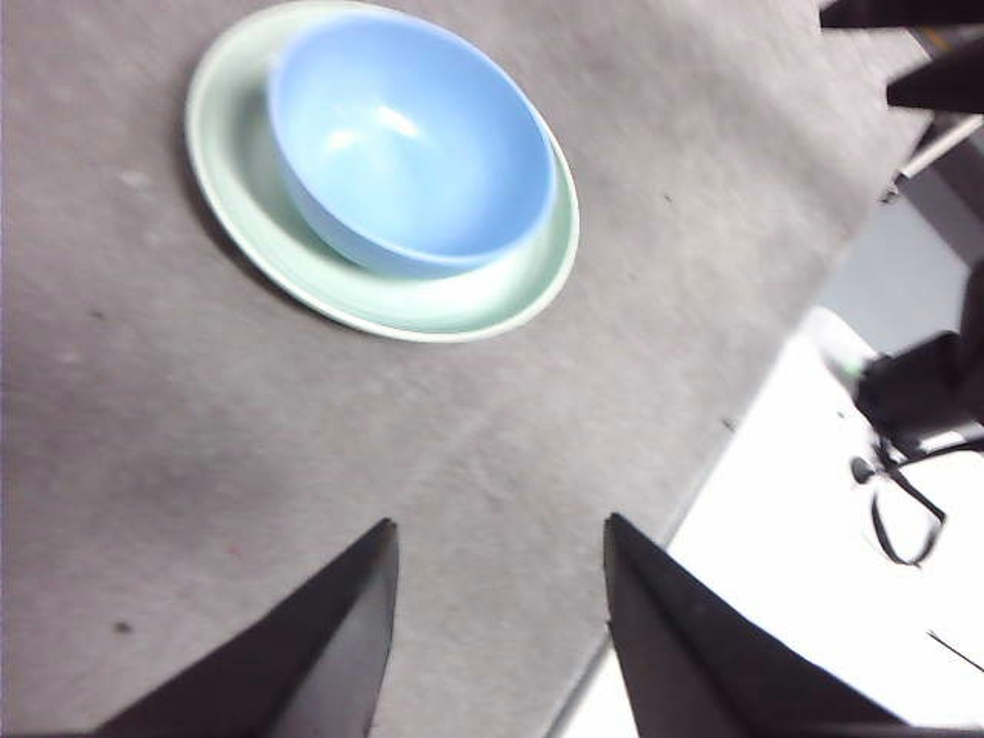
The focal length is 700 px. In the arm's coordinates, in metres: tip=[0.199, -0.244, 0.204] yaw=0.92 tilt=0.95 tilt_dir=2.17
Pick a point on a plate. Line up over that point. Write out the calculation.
Plate: pixel (463, 300)
Where the gripper would land: (318, 666)
Offset right in the picture: about 0.051 m
Offset up in the picture: about 0.180 m
Picture right, in the arm's axes = (cos(yaw), sin(yaw)) = (cos(0.92), sin(0.92)) = (0.606, 0.796)
Picture up, in the arm's axes = (-sin(yaw), cos(yaw)) = (-0.796, 0.606)
Move = offset right * picture right + offset up * picture up = 0.051 * (0.606, 0.796) + 0.180 * (-0.796, 0.606) = (-0.112, 0.150) m
New position = tip + move = (0.199, -0.244) + (-0.112, 0.150) = (0.087, -0.094) m
Length of the move = sqrt((-0.112)^2 + 0.150^2) = 0.187 m
Lined up to begin with (within 0.02 m)? 0.187 >= 0.02, so no
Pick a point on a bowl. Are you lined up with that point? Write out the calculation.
Bowl: pixel (411, 142)
Where the gripper would land: (318, 666)
Offset right in the picture: about 0.014 m
Offset up in the picture: about 0.269 m
Picture right, in the arm's axes = (cos(yaw), sin(yaw)) = (cos(0.92), sin(0.92)) = (0.606, 0.796)
Picture up, in the arm's axes = (-sin(yaw), cos(yaw)) = (-0.796, 0.606)
Move = offset right * picture right + offset up * picture up = 0.014 * (0.606, 0.796) + 0.269 * (-0.796, 0.606) = (-0.206, 0.174) m
New position = tip + move = (0.199, -0.244) + (-0.206, 0.174) = (-0.007, -0.070) m
Length of the move = sqrt((-0.206)^2 + 0.174^2) = 0.270 m
Lined up (within 0.02 m)? 0.270 >= 0.02, so no
